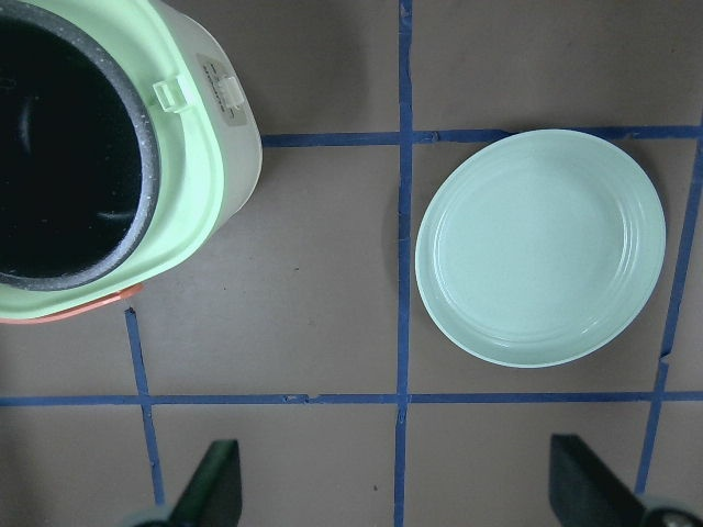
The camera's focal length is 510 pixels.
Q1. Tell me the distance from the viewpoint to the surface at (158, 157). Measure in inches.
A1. 9.8 in

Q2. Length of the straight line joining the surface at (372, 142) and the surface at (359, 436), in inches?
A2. 10.9 in

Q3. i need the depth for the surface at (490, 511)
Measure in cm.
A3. 51.0 cm

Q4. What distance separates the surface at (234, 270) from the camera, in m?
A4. 0.440 m

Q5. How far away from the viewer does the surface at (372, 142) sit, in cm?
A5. 40.5 cm

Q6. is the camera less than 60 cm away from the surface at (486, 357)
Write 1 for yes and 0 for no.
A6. 1

